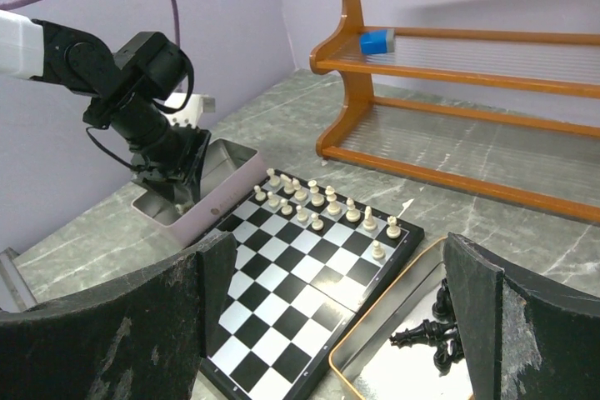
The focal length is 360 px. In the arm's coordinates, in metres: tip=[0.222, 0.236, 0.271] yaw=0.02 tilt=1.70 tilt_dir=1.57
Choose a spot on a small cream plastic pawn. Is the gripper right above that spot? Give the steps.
Small cream plastic pawn: pixel (261, 196)
Where the gripper would land: below the picture
Offset right in the picture ≈ -0.180 m
Offset up in the picture ≈ 0.317 m
Picture right, in the arm's axes = (cos(yaw), sin(yaw)) = (cos(0.02), sin(0.02)) = (1.000, 0.020)
Picture up, in the arm's axes = (-sin(yaw), cos(yaw)) = (-0.020, 1.000)
Move = offset right × picture right + offset up × picture up = -0.180 × (1.000, 0.020) + 0.317 × (-0.020, 1.000) = (-0.186, 0.313) m
Goal = tip + move = (0.222, 0.236) + (-0.186, 0.313) = (0.036, 0.549) m
Distance to move = √((-0.186)² + 0.313²) = 0.364 m
Lined up (within 0.02 m)? 0.364 ≥ 0.02, so no
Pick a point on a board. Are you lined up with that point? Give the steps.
Board: pixel (310, 281)
Where the gripper would land: below the picture
Offset right in the picture ≈ -0.089 m
Offset up in the picture ≈ 0.157 m
Picture right, in the arm's axes = (cos(yaw), sin(yaw)) = (cos(0.02), sin(0.02)) = (1.000, 0.020)
Picture up, in the arm's axes = (-sin(yaw), cos(yaw)) = (-0.020, 1.000)
Move = offset right × picture right + offset up × picture up = -0.089 × (1.000, 0.020) + 0.157 × (-0.020, 1.000) = (-0.092, 0.155) m
Goal = tip + move = (0.222, 0.236) + (-0.092, 0.155) = (0.130, 0.391) m
Distance to move = √((-0.092)² + 0.155²) = 0.180 m
Lined up (within 0.02 m)? 0.180 ≥ 0.02, so no
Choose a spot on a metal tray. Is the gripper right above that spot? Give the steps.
Metal tray: pixel (386, 372)
Where the gripper would land: below the picture
Offset right in the picture ≈ -0.005 m
Offset up in the picture ≈ 0.051 m
Picture right, in the arm's axes = (cos(yaw), sin(yaw)) = (cos(0.02), sin(0.02)) = (1.000, 0.020)
Picture up, in the arm's axes = (-sin(yaw), cos(yaw)) = (-0.020, 1.000)
Move = offset right × picture right + offset up × picture up = -0.005 × (1.000, 0.020) + 0.051 × (-0.020, 1.000) = (-0.006, 0.051) m
Goal = tip + move = (0.222, 0.236) + (-0.006, 0.051) = (0.216, 0.287) m
Distance to move = √((-0.006)² + 0.051²) = 0.051 m
Lined up (within 0.02 m)? 0.051 ≥ 0.02, so no
